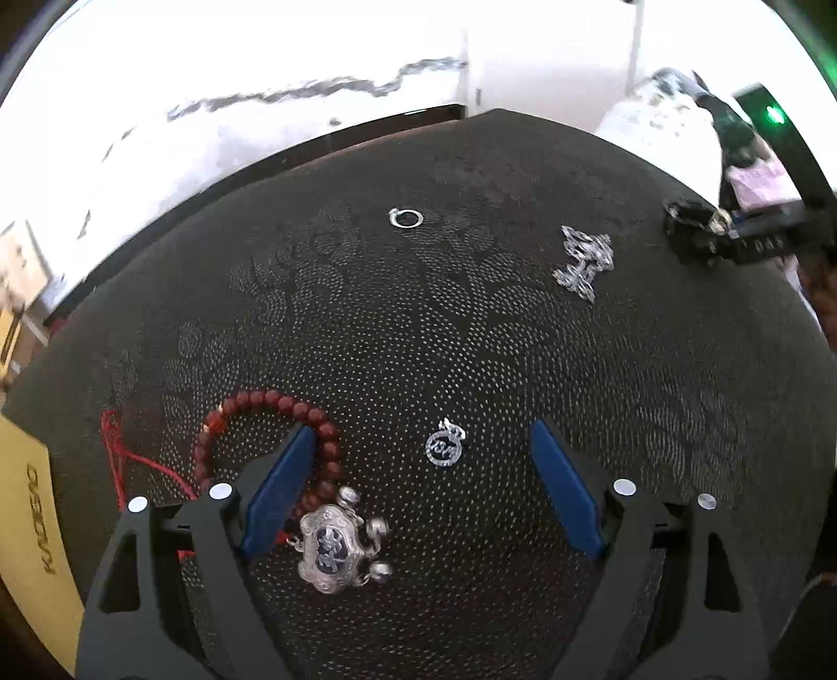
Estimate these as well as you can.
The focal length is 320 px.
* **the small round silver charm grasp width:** 0.012 meters.
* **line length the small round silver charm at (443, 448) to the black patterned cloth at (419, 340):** 0.043 meters.
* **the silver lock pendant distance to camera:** 0.079 meters.
